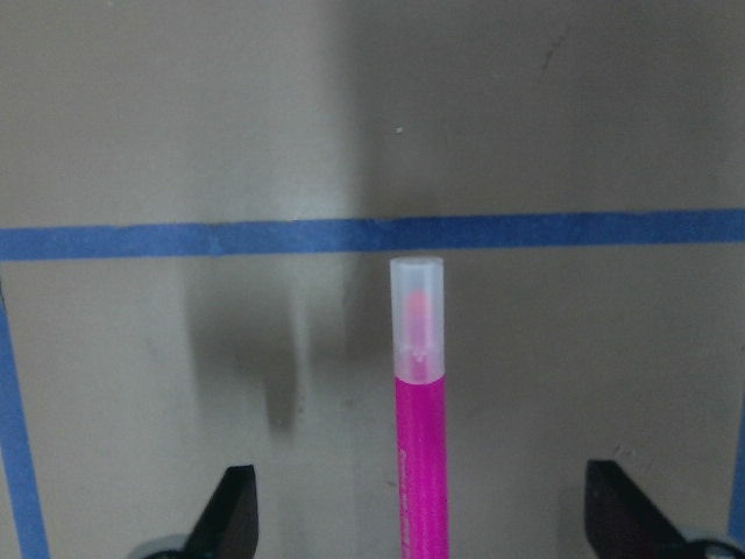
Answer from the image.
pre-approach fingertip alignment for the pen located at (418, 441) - 0.1 cm to the right, 0.7 cm up
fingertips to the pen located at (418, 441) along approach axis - 0.7 cm
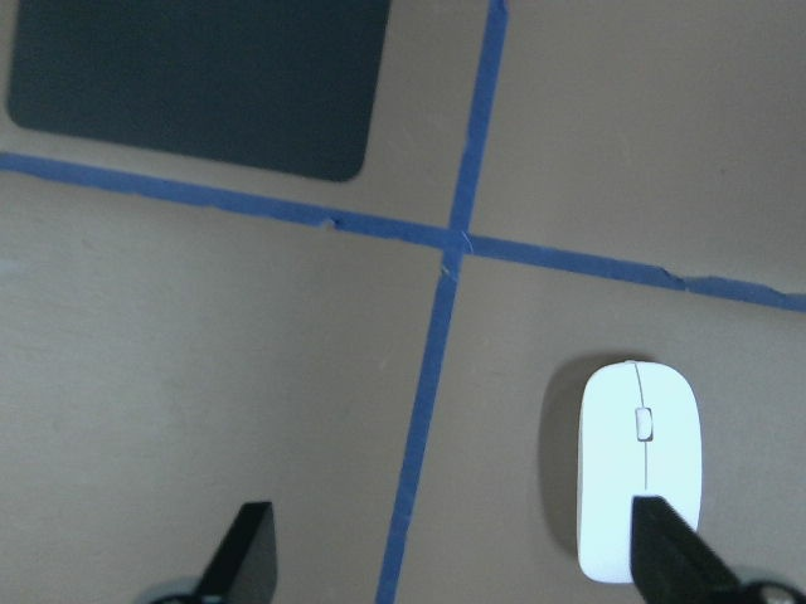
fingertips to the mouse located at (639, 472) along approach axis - 10.0 cm
